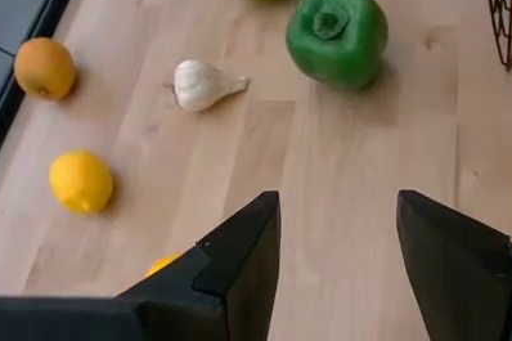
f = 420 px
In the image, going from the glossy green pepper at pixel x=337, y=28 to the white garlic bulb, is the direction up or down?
down
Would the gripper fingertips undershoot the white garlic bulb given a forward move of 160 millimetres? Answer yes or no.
yes
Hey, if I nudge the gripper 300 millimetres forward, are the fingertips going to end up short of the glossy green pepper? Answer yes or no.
no
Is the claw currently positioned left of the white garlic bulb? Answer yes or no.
no
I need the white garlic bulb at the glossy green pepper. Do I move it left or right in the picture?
right
